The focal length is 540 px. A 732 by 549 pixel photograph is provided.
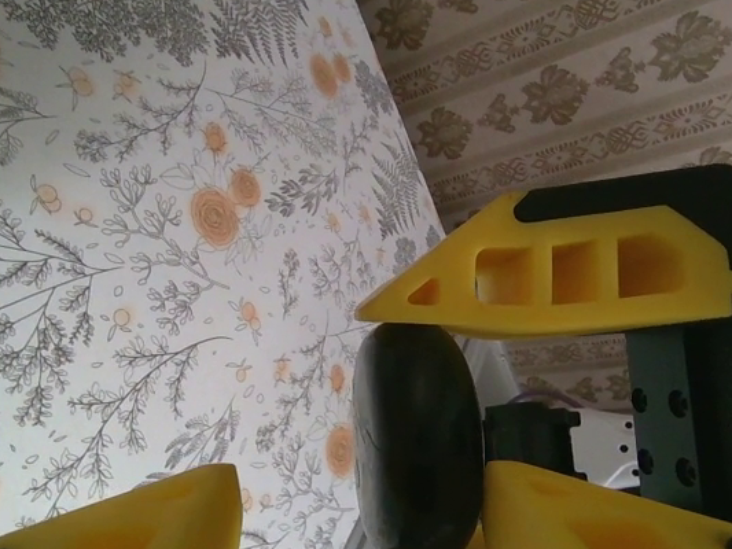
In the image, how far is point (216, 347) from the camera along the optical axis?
1.066 feet

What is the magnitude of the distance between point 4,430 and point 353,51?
0.47m

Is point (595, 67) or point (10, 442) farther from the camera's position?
point (595, 67)

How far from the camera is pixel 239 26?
0.40m

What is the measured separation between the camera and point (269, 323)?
37.1 cm

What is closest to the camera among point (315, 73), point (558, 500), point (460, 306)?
point (558, 500)

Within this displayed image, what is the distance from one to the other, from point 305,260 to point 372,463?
33.4 centimetres

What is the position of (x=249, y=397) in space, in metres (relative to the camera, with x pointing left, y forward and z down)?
(0.075, 0.341, 0.079)

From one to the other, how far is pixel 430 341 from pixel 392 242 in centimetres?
45.8

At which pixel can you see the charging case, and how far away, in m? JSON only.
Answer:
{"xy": [422, 441], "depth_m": 0.088}

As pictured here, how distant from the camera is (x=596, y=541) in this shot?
67 mm

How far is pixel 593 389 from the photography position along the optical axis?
783mm

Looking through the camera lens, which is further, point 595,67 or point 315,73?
point 595,67

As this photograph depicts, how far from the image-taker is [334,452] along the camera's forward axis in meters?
0.41

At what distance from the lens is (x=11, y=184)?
0.24 m

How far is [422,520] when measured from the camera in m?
0.09

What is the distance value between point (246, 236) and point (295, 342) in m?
0.09

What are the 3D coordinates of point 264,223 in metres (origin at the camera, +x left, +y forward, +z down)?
(0.073, 0.386, -0.037)
